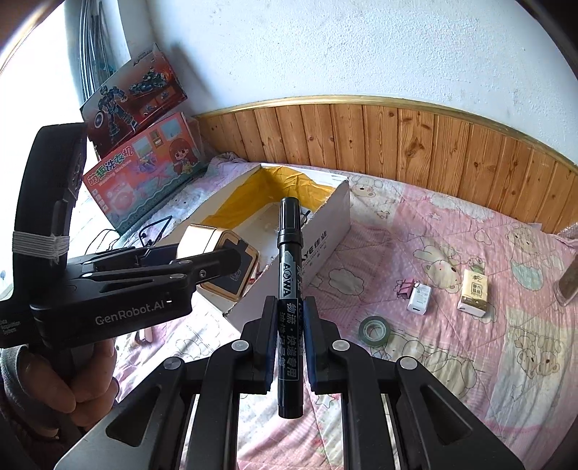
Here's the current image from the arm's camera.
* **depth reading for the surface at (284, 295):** 0.118 m.
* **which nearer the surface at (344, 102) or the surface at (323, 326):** The surface at (323, 326).
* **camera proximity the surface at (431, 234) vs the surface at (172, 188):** The surface at (431, 234).
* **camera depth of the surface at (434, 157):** 0.418 m.
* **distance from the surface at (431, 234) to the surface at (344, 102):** 0.361 m.
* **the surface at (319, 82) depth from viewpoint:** 0.431 m.
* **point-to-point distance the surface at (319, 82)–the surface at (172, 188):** 0.666 m.
